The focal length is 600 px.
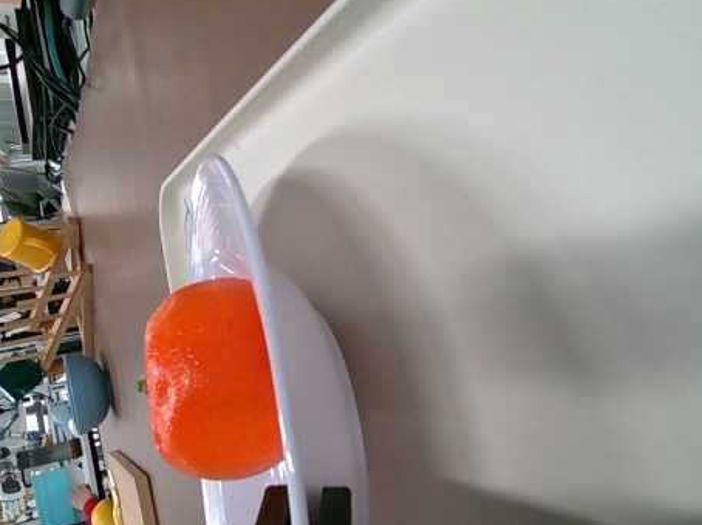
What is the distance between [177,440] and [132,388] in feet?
1.948

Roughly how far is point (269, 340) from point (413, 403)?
2.34 inches

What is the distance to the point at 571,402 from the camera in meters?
0.132

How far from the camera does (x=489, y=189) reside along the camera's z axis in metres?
0.147

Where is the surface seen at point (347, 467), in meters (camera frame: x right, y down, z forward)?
(-0.001, 0.056, 0.161)

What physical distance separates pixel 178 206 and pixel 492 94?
290 millimetres

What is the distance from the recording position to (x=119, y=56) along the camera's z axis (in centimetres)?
53.4

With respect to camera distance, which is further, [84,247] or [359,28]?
[84,247]

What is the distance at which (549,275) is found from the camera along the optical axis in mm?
134

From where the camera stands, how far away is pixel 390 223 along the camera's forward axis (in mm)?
186

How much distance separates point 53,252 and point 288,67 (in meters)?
0.899

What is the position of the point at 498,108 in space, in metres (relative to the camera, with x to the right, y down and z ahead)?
(0.034, -0.036, 0.142)

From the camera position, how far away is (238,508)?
28.3 centimetres

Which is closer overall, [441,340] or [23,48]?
[441,340]

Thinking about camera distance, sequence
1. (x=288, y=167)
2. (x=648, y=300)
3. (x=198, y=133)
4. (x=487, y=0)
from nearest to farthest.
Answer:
(x=648, y=300)
(x=487, y=0)
(x=288, y=167)
(x=198, y=133)

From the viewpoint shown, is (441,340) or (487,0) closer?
(487,0)

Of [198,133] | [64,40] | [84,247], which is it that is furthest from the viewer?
[84,247]

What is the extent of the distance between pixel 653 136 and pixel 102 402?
0.978 metres

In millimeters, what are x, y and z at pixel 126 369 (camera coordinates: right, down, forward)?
(-290, 139, 762)

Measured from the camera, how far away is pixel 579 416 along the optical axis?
5.13 inches

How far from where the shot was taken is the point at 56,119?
3.041 ft

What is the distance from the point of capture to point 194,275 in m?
0.281

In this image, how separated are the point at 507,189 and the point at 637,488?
0.233ft
